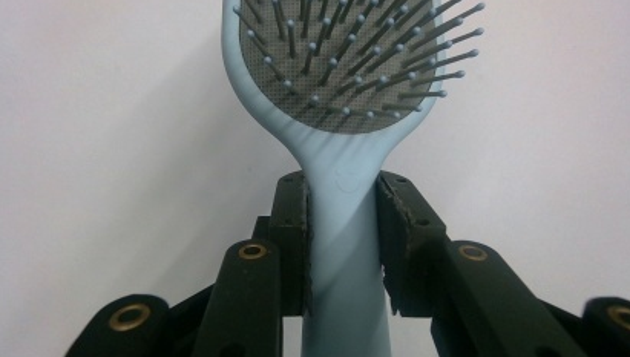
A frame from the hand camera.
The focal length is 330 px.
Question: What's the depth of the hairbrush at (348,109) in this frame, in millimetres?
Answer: Looks like 90 millimetres.

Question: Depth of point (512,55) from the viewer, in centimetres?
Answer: Point (512,55) sits about 22.9 centimetres away.

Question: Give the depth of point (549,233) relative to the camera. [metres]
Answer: Maybe 0.194 metres.

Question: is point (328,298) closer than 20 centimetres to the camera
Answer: yes

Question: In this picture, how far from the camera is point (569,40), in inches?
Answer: About 9.2 inches from the camera.

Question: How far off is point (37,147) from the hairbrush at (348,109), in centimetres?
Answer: I'd say 22.3 centimetres.

